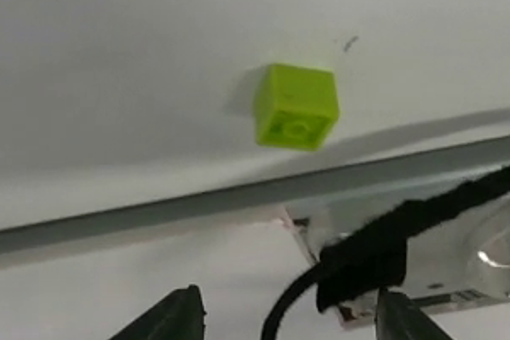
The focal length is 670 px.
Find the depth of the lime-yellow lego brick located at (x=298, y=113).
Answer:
about 15.0cm
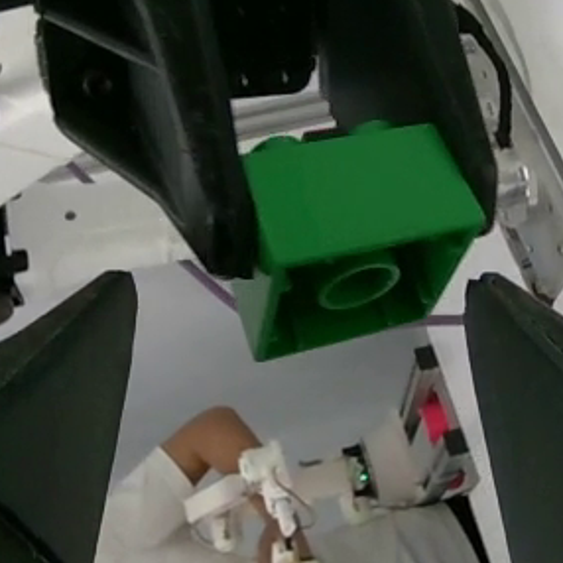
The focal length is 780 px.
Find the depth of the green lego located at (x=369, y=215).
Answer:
about 10.7cm
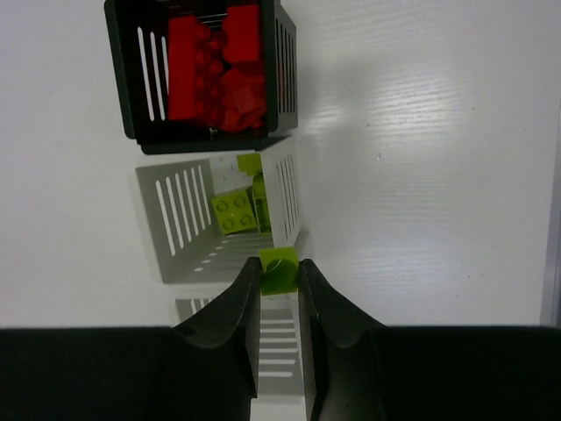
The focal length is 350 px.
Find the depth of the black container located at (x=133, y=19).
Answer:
about 18.3cm
